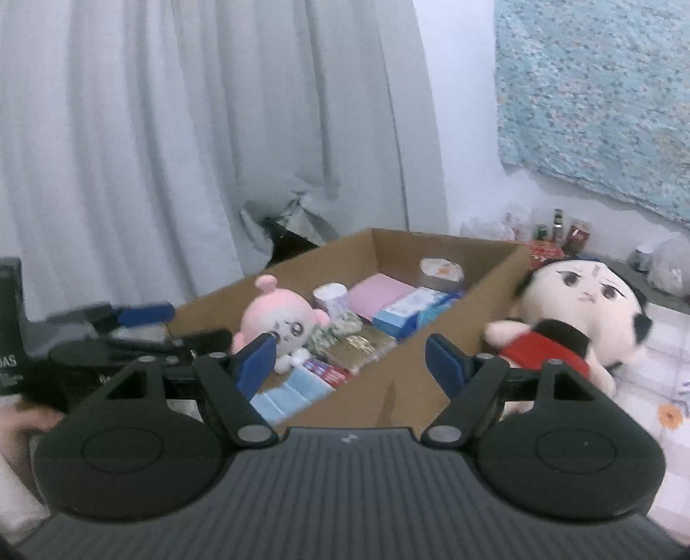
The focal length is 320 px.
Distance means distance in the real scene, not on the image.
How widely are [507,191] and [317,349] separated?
152.6 cm

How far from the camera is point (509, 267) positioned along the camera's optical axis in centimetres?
36.4

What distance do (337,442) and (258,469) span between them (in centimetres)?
1.7

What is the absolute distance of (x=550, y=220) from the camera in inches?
55.11

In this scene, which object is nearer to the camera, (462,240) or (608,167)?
(462,240)

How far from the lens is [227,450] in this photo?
0.061 m

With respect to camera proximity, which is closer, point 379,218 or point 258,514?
point 258,514

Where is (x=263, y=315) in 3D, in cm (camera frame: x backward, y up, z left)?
(-42.2, -5.1, 11.4)

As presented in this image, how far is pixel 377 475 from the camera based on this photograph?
0.169 ft

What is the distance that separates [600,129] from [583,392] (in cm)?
156.2

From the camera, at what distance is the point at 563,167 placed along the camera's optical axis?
122.7 cm

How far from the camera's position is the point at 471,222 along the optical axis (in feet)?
5.157

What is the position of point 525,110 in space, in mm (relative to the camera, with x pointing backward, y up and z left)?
(-1257, 818, -869)

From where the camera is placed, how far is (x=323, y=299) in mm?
499

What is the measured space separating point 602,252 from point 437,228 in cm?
86.7

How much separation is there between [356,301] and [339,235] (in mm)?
1037

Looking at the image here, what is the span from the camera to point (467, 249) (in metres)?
0.481

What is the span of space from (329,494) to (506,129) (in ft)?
5.763

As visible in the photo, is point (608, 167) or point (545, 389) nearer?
point (545, 389)

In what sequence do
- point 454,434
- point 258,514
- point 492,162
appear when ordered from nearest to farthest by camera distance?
point 258,514
point 454,434
point 492,162

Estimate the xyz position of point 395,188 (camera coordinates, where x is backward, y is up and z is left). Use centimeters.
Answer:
(-150.2, 43.0, -22.5)

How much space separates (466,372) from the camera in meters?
0.104

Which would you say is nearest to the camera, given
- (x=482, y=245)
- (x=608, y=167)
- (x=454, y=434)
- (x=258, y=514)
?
(x=258, y=514)
